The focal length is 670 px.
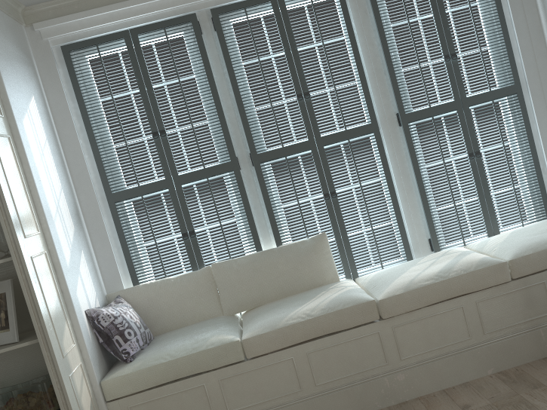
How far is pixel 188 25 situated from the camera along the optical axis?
4.38 metres

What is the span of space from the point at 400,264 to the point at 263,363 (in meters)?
1.19

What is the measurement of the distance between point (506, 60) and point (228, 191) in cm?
208

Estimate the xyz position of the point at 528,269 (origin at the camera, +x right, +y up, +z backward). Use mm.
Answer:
(1455, -368, -3729)

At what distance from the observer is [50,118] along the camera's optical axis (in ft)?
13.9

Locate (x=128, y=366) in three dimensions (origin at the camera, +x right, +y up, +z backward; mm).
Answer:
(-791, -887, -3703)

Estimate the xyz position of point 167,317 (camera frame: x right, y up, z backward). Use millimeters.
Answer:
(-666, -710, -4242)

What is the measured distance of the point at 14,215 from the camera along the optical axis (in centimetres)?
321

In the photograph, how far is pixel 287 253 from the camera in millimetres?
4316

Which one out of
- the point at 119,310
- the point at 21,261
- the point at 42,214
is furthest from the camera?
the point at 119,310

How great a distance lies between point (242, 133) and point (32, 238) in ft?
5.19

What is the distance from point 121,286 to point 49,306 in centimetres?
107

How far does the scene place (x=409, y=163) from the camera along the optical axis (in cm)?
449

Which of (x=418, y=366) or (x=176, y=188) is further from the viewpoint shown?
(x=176, y=188)

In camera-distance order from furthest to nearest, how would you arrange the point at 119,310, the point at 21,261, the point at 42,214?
the point at 119,310, the point at 42,214, the point at 21,261

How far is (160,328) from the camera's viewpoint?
4.24 meters

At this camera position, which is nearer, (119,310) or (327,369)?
(327,369)

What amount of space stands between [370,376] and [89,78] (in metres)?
2.51

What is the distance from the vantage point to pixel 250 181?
4.43 metres

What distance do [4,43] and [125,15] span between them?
832 millimetres

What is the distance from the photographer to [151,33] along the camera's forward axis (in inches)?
172

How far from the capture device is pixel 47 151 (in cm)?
396

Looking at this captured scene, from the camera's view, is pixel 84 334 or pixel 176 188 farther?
pixel 176 188
